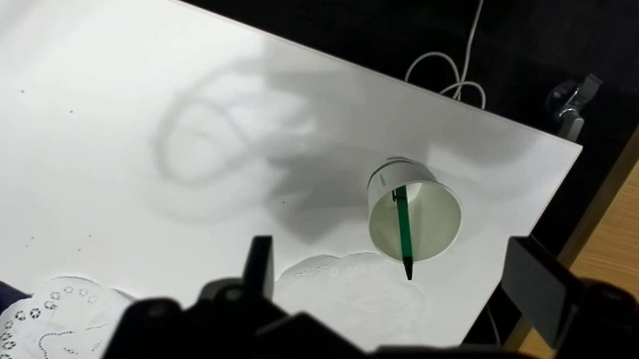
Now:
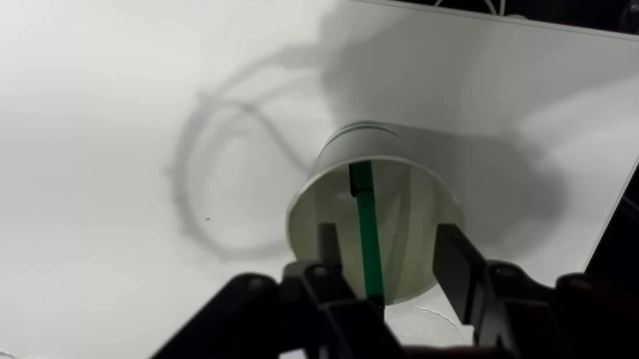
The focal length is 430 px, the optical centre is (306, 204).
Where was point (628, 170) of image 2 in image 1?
[538, 209]
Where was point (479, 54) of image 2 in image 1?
[470, 129]
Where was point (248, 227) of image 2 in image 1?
[307, 211]
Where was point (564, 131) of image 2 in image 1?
[508, 181]
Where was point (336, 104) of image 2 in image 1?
[383, 143]
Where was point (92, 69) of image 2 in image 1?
[237, 95]
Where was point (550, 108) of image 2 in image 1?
[503, 166]
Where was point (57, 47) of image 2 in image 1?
[220, 77]
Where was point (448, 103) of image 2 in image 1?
[448, 154]
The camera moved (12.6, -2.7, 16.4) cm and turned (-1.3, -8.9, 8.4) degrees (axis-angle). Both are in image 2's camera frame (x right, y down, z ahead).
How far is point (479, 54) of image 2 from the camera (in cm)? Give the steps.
Match in image 1: (470, 129)
Lens distortion: small
Corrected for the turn = (470, 129) rotated by (1.3, 8.9, -8.4) degrees = (538, 83)
Shift in x = 538 - 479 = 59 px
Pixels from centre = 538 - 306 = 232 px
Depth = (focal length * move right - pixels from centre * move ahead) / shift = (430 * 12.6 - 232 * 16.4) / 59 = (5418 - 3804.8) / 59 = 1613.2 / 59 = 27.3 cm
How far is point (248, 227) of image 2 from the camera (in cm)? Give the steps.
Match in image 1: (307, 211)
Lens distortion: small
Corrected for the turn = (307, 211) rotated by (1.3, 8.9, -8.4) degrees = (374, 196)
Shift in x = 374 - 248 = 126 px
Pixels from centre = 374 - 306 = 68 px
Depth = (focal length * move right - pixels from centre * move ahead) / shift = (430 * 12.6 - 68 * 16.4) / 126 = (5418 - 1115.2) / 126 = 4302.8 / 126 = 34.1 cm
